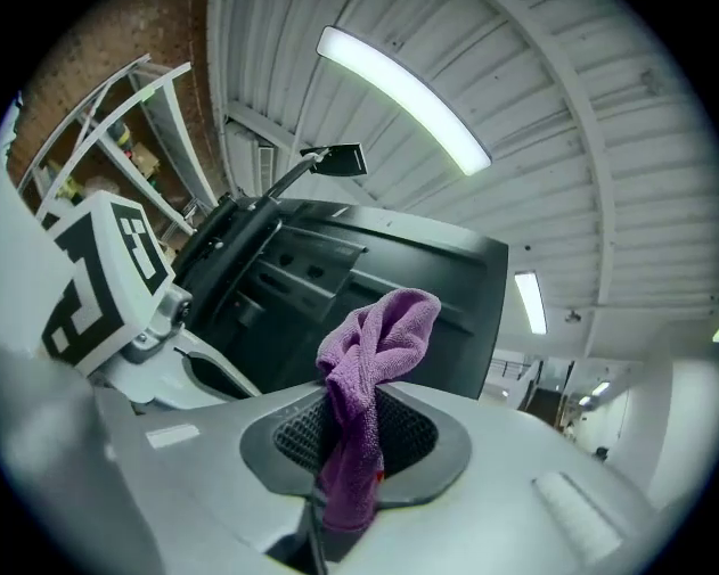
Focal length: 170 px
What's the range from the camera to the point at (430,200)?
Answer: I'd say 160.2 centimeters.
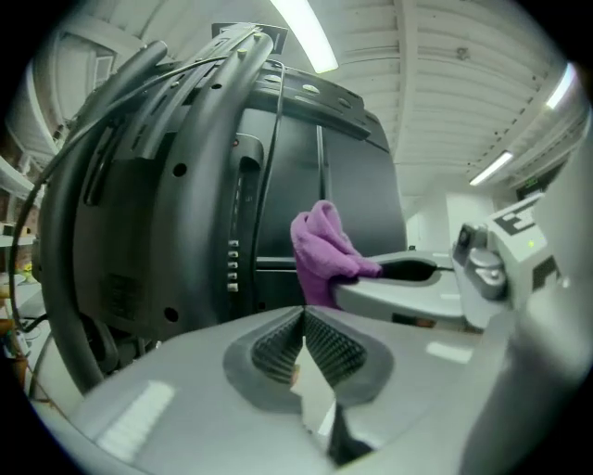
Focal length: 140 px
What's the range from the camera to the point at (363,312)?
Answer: I'd say 8.6 centimeters.
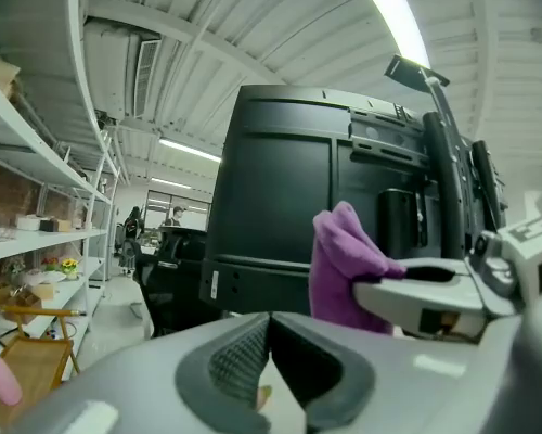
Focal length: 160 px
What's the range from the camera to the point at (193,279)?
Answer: I'd say 56.8 centimeters.
